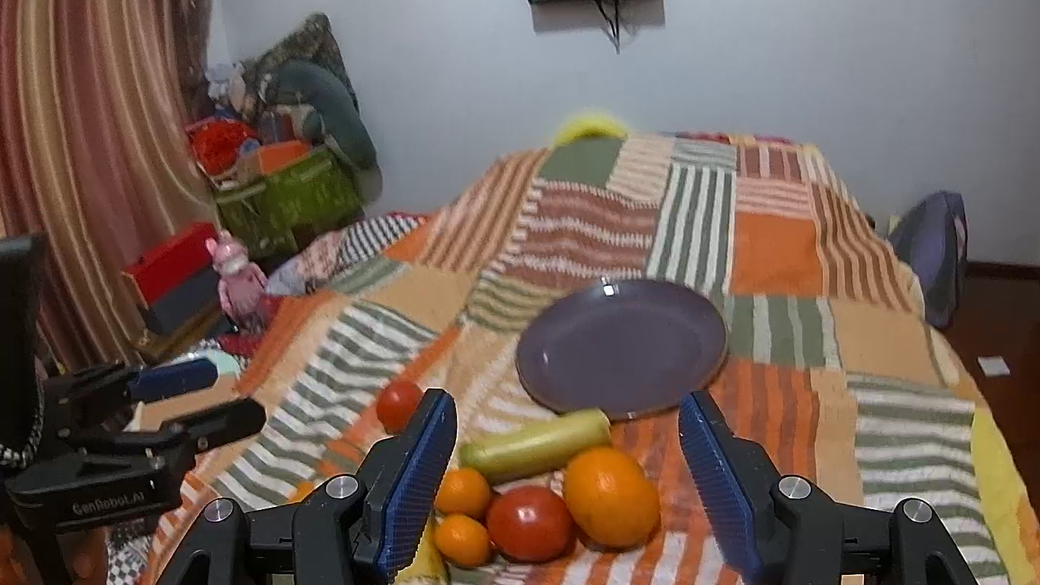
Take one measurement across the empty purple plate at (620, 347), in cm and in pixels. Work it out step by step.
Physical size ≈ 19.2 cm
Opposite edges: (516, 351), (727, 347)
Size in pixels = sqrt((727 - 516)^2 + (351 - 347)^2) = 211 px
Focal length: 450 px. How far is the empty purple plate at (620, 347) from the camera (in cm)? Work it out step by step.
Depth = focal length * physical size / size in pixels = 450 * 19.2 / 211 = 40.9 cm
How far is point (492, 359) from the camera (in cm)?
41.6
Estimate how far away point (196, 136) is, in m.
1.26
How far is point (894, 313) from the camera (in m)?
0.39
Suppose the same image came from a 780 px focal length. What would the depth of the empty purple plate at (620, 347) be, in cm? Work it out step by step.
Depth = focal length * physical size / size in pixels = 780 * 19.2 / 211 = 71.0 cm
